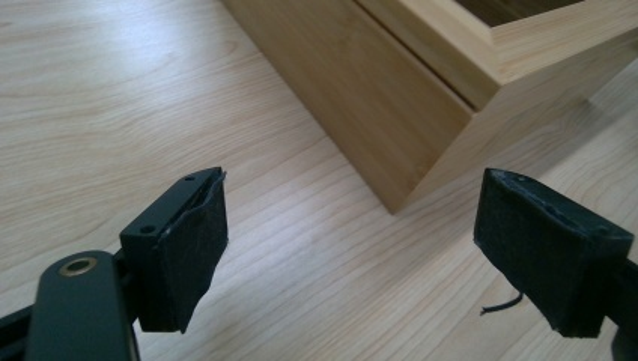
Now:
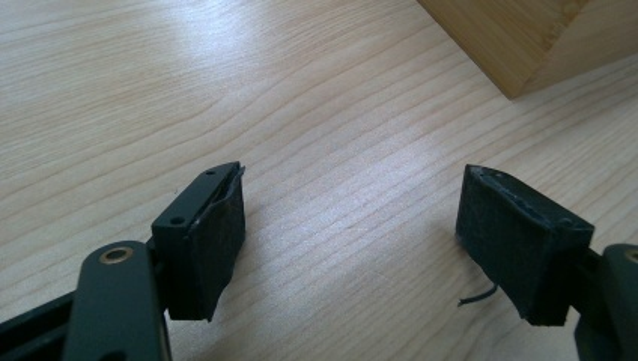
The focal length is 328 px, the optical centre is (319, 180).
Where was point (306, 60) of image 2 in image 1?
hidden
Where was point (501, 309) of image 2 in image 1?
out of view
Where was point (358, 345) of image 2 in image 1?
out of view
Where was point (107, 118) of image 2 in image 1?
out of view
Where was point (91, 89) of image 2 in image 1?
out of view
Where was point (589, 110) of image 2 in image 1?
[446, 221]
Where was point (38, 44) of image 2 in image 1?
out of view
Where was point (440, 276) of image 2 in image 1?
out of view
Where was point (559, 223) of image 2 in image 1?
on the gripper
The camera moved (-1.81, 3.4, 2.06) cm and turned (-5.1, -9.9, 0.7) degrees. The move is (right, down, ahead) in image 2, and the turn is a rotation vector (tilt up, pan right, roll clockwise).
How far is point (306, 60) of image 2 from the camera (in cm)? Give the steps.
Match in image 1: hidden, so can't triangulate
Estimated depth: about 14.2 cm
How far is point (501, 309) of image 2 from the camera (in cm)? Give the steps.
Match in image 1: out of view, so can't triangulate
Estimated depth: about 9.7 cm
